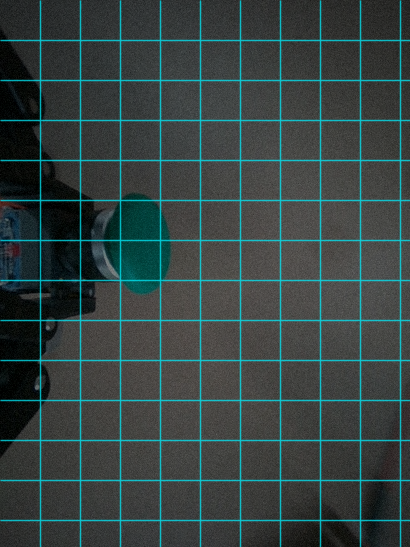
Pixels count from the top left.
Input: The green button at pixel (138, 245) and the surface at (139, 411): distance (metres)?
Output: Just about 0.275 m.
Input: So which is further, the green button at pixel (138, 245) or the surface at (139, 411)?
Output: The surface at (139, 411) is further away.
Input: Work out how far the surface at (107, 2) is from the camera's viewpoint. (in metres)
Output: 0.309 m.
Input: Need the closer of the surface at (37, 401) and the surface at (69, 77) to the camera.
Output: The surface at (37, 401) sits closer.
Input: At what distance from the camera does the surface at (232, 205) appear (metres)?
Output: It's roughly 0.289 m from the lens.
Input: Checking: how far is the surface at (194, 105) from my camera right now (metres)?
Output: The camera is 0.291 m from the surface at (194, 105).
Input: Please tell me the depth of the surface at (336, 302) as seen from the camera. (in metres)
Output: Roughly 0.267 m.
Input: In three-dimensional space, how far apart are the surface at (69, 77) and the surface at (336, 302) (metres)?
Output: approx 0.337 m
